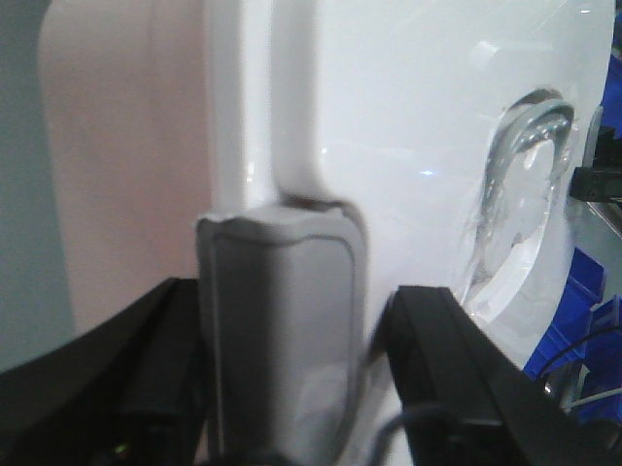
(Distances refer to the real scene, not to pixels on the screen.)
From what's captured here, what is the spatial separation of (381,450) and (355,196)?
0.098m

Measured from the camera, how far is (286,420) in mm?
95

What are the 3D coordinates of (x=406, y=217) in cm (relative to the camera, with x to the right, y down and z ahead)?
(2.9, 0.2, 12.6)

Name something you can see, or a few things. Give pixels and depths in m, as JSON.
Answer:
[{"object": "bin", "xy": [419, 107], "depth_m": 0.120}, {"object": "grey clasp", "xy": [282, 282], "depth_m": 0.084}, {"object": "moulded handle", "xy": [525, 194], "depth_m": 0.234}]

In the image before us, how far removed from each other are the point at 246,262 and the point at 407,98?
0.192ft

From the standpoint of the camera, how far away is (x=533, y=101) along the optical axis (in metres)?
0.198

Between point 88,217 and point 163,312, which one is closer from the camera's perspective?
point 163,312

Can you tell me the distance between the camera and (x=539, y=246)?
31.7 cm

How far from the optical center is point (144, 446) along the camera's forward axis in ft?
0.245

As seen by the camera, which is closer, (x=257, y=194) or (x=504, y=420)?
(x=504, y=420)

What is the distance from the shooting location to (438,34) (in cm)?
11.9

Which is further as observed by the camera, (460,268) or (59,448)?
(460,268)

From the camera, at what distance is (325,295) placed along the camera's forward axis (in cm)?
9.2

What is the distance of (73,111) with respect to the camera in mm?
124

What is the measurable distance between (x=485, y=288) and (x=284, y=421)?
189 millimetres

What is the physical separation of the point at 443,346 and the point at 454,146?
7.5 cm

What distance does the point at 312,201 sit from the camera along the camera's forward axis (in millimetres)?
97

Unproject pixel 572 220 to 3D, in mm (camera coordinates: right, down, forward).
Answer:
(214, 9, 375)
